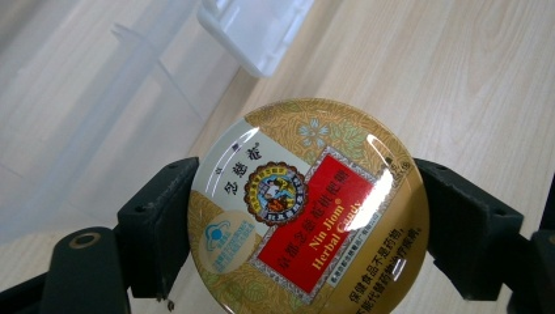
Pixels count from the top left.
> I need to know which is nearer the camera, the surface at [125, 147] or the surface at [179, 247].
the surface at [179, 247]
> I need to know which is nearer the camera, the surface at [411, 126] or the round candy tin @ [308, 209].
the round candy tin @ [308, 209]
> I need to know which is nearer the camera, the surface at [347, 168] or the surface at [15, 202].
the surface at [347, 168]
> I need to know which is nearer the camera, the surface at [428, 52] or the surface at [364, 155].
the surface at [364, 155]
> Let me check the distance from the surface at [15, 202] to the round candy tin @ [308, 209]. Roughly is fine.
around 223 mm
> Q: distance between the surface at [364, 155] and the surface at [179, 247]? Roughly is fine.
around 58 mm
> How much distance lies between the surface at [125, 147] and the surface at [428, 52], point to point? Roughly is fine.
around 236 mm
